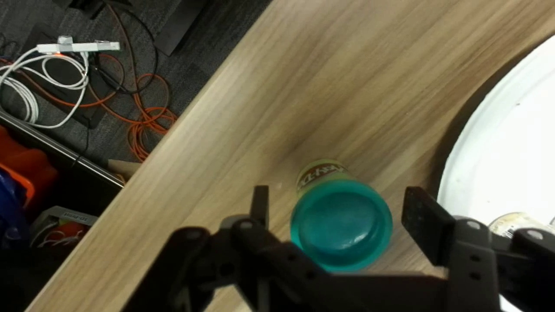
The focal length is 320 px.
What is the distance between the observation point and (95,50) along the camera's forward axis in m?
1.183

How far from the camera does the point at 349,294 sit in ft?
0.253

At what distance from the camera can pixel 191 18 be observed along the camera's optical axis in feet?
3.649

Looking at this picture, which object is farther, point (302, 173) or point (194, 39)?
point (194, 39)

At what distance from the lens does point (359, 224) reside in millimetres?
161

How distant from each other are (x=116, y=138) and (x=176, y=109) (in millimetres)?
284

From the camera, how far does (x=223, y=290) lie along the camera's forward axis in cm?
23.7

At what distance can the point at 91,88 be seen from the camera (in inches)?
48.96

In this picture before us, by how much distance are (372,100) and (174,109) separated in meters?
1.197

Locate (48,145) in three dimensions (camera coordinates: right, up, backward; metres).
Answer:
(-0.874, 0.046, -1.205)

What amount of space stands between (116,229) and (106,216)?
0.011 meters

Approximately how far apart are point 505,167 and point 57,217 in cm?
140.7

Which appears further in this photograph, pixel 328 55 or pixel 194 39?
pixel 194 39

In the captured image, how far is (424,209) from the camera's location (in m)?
0.141

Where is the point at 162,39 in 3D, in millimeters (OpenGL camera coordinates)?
(-417, 426, -1140)

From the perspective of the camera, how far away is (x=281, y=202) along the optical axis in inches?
8.39

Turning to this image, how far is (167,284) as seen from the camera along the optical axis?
88 millimetres

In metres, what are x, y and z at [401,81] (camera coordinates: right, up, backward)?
(0.072, 0.045, -0.188)

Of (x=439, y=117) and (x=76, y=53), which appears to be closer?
(x=439, y=117)

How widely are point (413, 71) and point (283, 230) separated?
0.430 feet

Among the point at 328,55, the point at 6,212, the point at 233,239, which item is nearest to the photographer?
the point at 233,239

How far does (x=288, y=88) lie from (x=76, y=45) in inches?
50.80

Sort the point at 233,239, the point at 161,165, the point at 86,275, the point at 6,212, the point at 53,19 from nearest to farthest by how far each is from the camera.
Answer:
the point at 233,239, the point at 161,165, the point at 86,275, the point at 6,212, the point at 53,19
